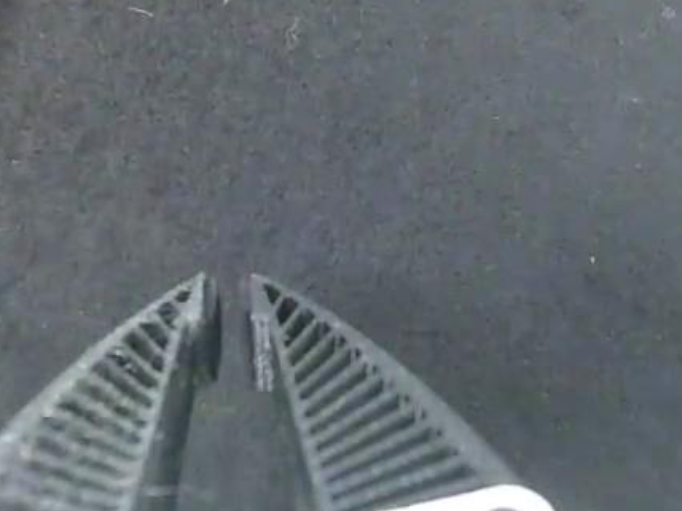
Hey, which is nearer the camera, the point at (458, 15) or the point at (16, 214)?
Answer: point at (16, 214)
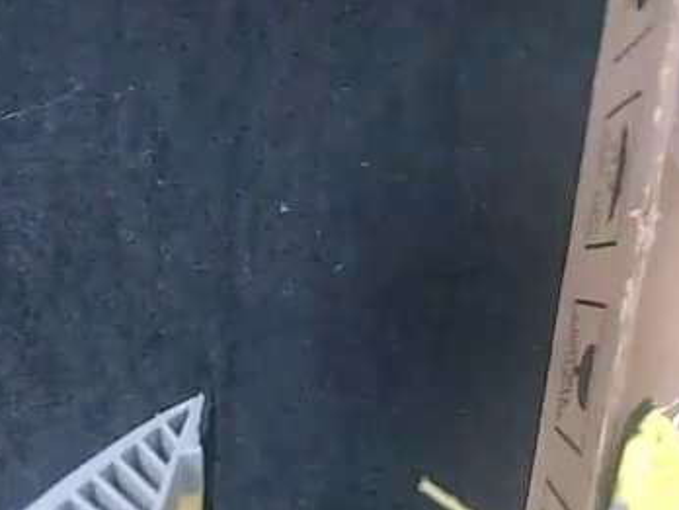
Hey, which is nearer the camera, the point at (408, 456) or the point at (157, 499)?
Answer: point at (157, 499)
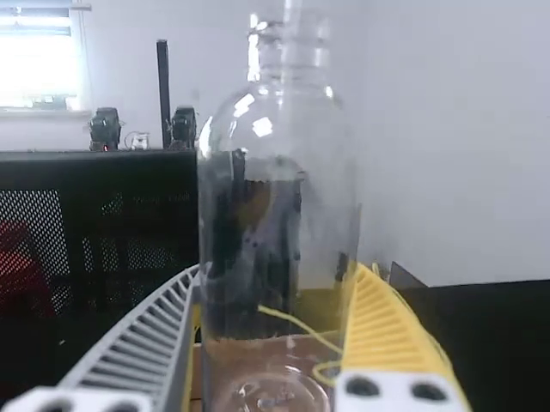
Hey, which is nearer the camera, the point at (490, 151) or the point at (284, 396)?
Answer: point at (284, 396)
